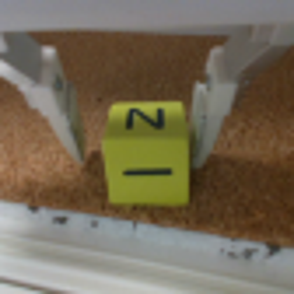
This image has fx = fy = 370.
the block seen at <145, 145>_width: 3.3 centimetres
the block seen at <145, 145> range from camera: 14.8 centimetres
